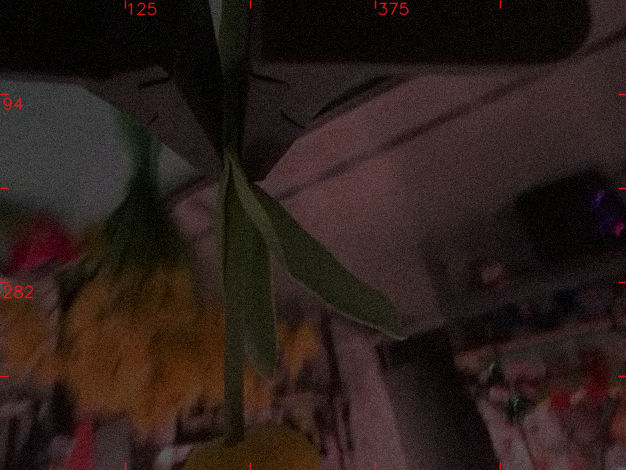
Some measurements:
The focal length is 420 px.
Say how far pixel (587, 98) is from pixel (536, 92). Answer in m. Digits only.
0.29
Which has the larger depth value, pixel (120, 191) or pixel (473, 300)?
pixel (473, 300)
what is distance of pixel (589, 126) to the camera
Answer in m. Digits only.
2.25
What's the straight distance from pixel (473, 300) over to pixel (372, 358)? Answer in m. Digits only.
1.96
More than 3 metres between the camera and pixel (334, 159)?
no
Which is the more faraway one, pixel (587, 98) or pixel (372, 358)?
pixel (372, 358)
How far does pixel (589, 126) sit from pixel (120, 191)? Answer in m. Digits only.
2.42
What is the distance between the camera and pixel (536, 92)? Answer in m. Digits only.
1.94
